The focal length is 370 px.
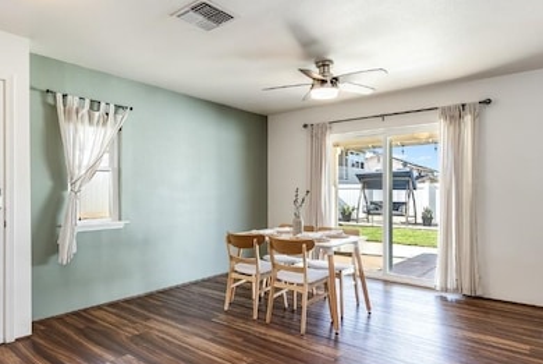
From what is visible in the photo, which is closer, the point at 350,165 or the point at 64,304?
the point at 64,304

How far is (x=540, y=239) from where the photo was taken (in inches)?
166

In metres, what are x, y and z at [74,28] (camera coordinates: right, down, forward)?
(-1.59, -1.22, 2.81)

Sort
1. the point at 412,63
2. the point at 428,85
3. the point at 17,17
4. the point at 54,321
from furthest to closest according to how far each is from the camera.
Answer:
the point at 428,85
the point at 412,63
the point at 54,321
the point at 17,17

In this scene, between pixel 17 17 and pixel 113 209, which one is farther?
pixel 113 209

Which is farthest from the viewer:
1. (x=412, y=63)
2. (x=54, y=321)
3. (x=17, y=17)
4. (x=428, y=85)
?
(x=428, y=85)

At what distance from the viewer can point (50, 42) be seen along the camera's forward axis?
306cm

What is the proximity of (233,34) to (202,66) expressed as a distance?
0.84 m

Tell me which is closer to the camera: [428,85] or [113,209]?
[113,209]

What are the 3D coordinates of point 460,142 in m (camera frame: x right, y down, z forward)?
(2.17, -0.45, 4.59)

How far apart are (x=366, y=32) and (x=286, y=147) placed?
123 inches

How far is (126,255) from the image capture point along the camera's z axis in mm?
4078

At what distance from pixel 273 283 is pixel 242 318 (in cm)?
49

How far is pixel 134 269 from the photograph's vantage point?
417cm

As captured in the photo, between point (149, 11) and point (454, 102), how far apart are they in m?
3.72

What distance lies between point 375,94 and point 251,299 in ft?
10.3

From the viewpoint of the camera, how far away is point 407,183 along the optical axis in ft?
17.0

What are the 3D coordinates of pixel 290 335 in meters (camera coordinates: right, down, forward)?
(0.14, 1.33, 3.21)

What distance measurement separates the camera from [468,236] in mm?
4476

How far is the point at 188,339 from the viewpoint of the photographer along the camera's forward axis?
3.03 meters

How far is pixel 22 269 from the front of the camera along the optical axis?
2924 mm

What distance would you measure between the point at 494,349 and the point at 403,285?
1.87 metres

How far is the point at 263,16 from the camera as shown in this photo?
2.74 meters
